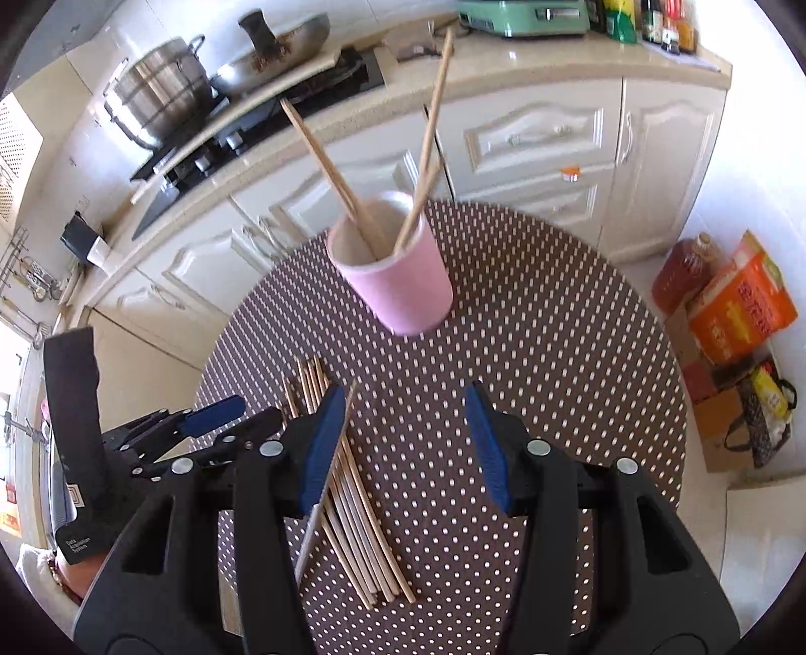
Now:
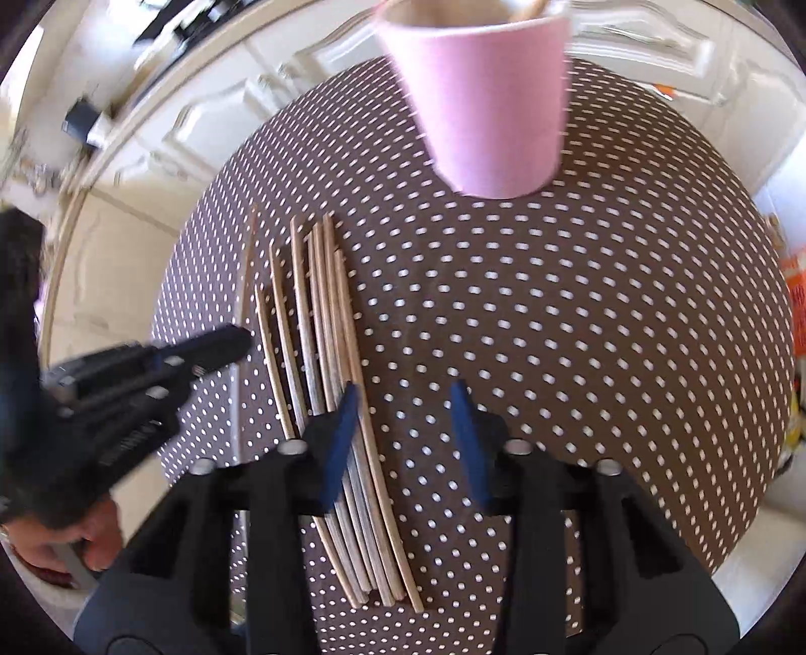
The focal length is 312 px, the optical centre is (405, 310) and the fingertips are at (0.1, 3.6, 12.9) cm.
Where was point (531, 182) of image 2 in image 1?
[434, 319]
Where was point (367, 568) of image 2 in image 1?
[371, 573]
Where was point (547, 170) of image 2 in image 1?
[445, 309]
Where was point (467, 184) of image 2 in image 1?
[396, 330]
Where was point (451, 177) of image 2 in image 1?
[387, 325]
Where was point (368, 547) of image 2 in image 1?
[369, 558]
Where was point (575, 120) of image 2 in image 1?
[470, 259]
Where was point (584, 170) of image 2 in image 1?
[475, 301]
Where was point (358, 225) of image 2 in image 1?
[336, 360]
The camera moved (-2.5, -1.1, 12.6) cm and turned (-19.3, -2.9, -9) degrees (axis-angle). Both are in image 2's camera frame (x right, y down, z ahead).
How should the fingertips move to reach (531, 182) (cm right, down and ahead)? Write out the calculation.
In image 1: (434, 319)
Lens distortion: too large to triangulate
Depth by eye ≈ 15.1 cm
Right of the camera ≈ 6.9 cm
Down from the camera ≈ -7.1 cm
Offset = (right, down, depth) - fingertips = (6.9, -7.1, 15.1) - (0.1, 3.6, 12.9) = (6.8, -10.7, 2.2) cm
Would the fingertips close on that exact spot? no
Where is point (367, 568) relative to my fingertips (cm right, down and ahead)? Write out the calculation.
In image 1: (371, 573)
Lens distortion: too large to triangulate
Depth by eye ≈ 14.3 cm
Right of the camera ≈ -2.3 cm
Down from the camera ≈ 16.1 cm
Offset = (right, down, depth) - fingertips = (-2.3, 16.1, 14.3) - (0.1, 3.6, 12.9) = (-2.4, 12.5, 1.4) cm
Would the fingertips close on that exact spot? no
